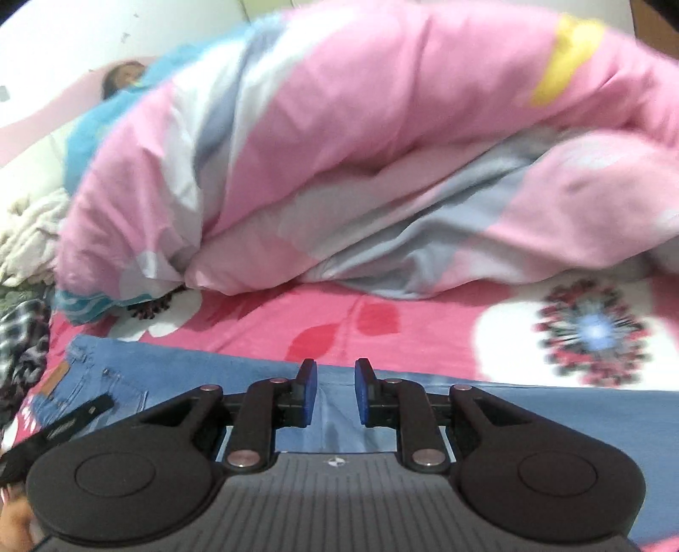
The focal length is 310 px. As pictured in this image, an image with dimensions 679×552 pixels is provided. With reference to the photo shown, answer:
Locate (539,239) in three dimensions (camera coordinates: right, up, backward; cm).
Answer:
(18.0, 4.7, -23.9)

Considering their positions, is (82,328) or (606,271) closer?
(606,271)

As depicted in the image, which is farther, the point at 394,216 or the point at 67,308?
the point at 67,308

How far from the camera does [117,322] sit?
427 mm

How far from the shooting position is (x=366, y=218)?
0.300m

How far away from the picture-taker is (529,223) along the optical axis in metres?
0.239

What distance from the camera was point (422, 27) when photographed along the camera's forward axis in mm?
180

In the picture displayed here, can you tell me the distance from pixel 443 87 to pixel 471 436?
0.806 ft

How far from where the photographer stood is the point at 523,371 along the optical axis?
23.6cm

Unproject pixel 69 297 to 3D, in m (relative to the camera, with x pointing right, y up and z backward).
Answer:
(-0.375, -0.007, -0.333)

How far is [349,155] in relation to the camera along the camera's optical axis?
0.255 meters

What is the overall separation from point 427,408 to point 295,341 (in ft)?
0.828

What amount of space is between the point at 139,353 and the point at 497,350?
1.303 ft

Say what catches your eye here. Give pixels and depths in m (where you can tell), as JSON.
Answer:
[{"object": "bedspread", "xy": [424, 331], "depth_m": 0.293}, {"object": "jeans", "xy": [530, 407]}]

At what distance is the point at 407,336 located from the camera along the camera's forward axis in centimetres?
29.5

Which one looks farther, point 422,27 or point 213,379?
point 213,379

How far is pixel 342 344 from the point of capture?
0.308 meters

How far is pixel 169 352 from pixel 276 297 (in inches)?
5.66
